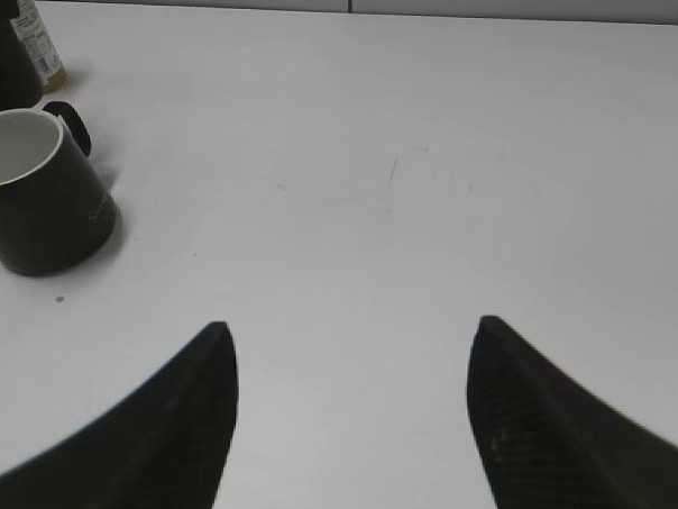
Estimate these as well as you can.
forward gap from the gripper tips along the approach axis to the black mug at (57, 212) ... 25.9 centimeters
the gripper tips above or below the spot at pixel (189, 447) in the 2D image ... above
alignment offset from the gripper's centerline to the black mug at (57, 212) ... 19.7 centimeters left, 6.0 centimeters down
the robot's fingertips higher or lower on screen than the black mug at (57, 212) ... lower
